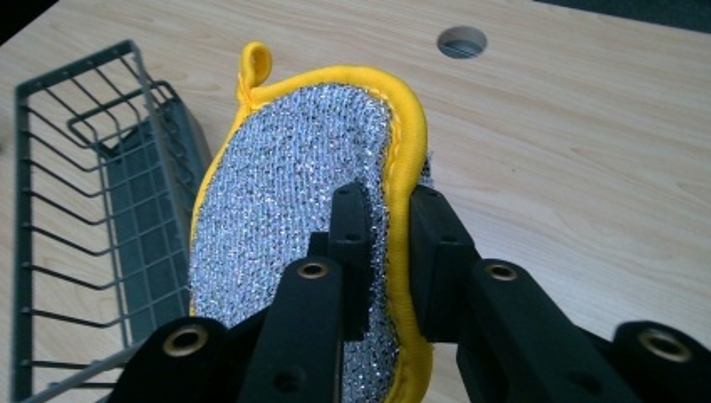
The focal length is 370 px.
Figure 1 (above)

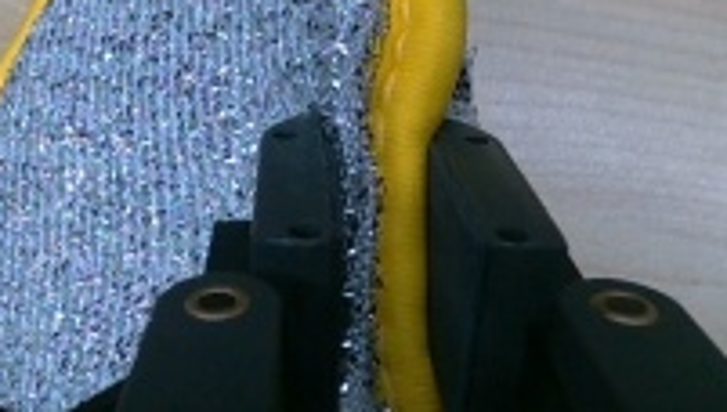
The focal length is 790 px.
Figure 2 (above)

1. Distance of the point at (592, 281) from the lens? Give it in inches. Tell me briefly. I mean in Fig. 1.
Roughly 9.7 inches.
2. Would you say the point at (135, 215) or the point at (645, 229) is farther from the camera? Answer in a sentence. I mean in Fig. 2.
I'd go with the point at (645, 229).
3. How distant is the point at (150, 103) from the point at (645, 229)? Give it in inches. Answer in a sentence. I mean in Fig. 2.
I get 4.3 inches.
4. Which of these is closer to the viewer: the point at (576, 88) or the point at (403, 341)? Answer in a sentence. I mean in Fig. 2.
The closer one is the point at (403, 341).
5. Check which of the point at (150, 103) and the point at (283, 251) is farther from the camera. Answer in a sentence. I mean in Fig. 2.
It would be the point at (150, 103).
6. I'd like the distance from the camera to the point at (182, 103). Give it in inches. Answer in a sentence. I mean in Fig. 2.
I'd estimate 4.3 inches.
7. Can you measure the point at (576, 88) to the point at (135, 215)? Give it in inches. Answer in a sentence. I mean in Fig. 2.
That's roughly 4.3 inches.
